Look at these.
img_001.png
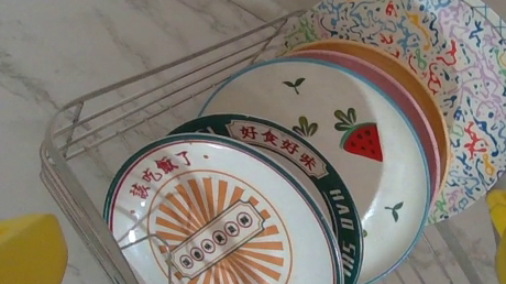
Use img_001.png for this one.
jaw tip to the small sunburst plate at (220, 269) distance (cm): 23.5
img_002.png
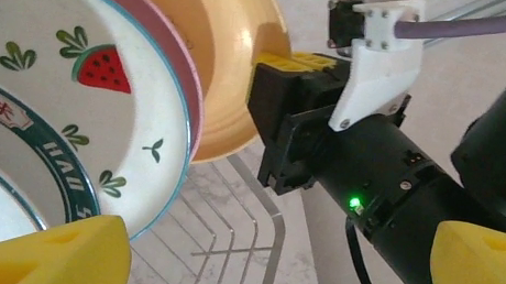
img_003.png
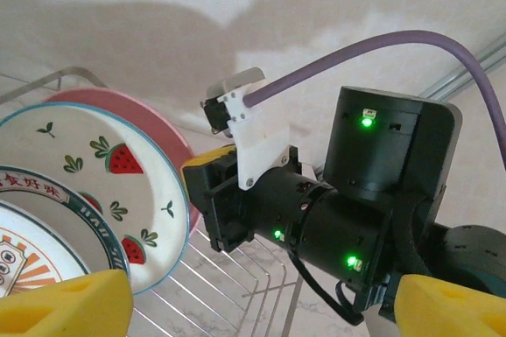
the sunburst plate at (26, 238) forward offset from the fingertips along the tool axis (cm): 12.0
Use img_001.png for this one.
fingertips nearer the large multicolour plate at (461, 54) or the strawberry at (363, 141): strawberry
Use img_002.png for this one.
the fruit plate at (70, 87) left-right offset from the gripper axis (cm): 13.1 to the left
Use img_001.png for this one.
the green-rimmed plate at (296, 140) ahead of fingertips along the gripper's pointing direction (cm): 16.9
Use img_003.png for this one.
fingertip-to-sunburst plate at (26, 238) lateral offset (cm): 17.0 to the left
